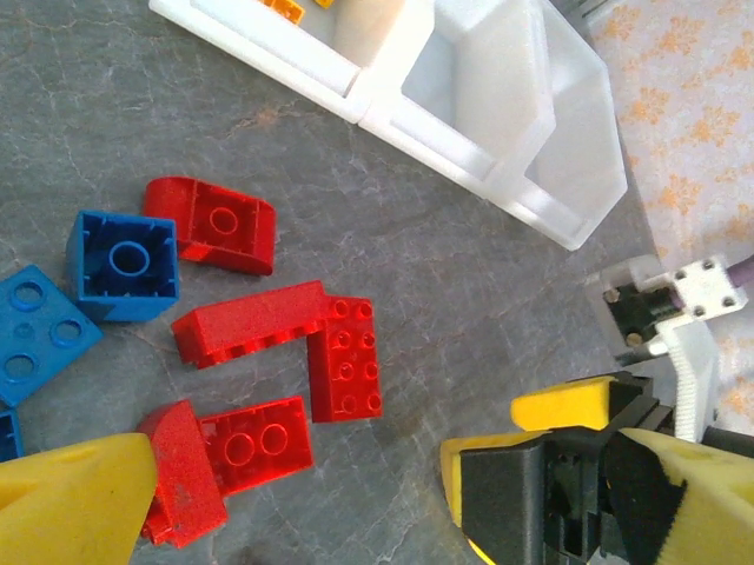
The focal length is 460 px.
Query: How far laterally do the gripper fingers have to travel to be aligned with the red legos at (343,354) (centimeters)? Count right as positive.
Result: -1.7
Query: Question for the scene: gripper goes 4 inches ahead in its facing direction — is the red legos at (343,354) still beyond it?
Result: yes
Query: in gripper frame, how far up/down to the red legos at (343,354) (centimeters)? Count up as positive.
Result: -6.4
